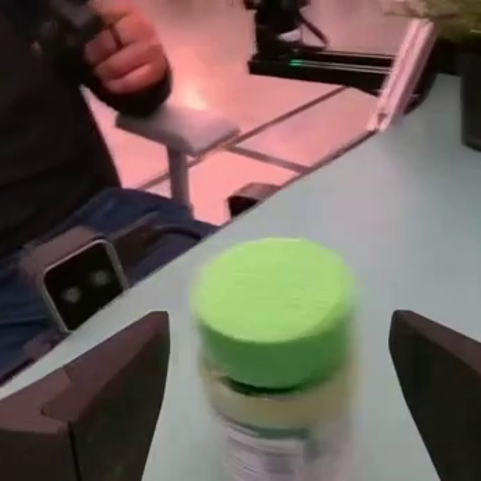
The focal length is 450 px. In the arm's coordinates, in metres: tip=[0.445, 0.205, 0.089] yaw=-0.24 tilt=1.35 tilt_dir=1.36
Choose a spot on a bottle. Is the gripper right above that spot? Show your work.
Bottle: at (274, 361)
Going straight down, the gripper lands at: (278, 326)
Gap right in the picture ≈ -0.001 m
Gap up in the picture ≈ -0.007 m
Picture right, in the arm's axes = (cos(yaw), sin(yaw)) = (cos(-0.24), sin(-0.24)) = (0.971, -0.238)
Picture up, in the arm's axes = (-sin(yaw), cos(yaw)) = (0.238, 0.971)
Move = gap right * picture right + gap up * picture up = -0.001 * (0.971, -0.238) + (-0.007) * (0.238, 0.971) = (-0.003, -0.007) m
Target = tip + move = (0.445, 0.205) + (-0.003, -0.007) = (0.442, 0.198) m
Distance to move = sqrt((-0.003)^2 + (-0.007)^2) = 0.008 m
Lined up (within 0.02 m)? 0.008 < 0.02, so yes
